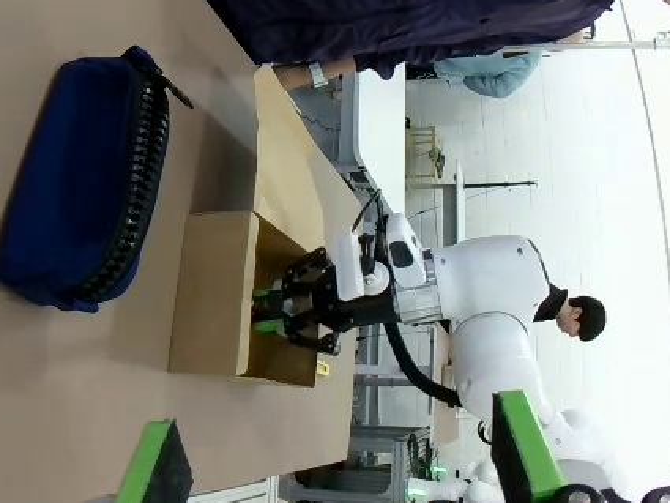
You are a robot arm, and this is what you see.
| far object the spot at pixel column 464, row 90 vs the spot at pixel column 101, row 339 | The spot at pixel column 464, row 90. |
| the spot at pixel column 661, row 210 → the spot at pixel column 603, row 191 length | 50 cm. |
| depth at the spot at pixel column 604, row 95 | 432 cm. |
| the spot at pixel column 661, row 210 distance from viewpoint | 393 cm. |
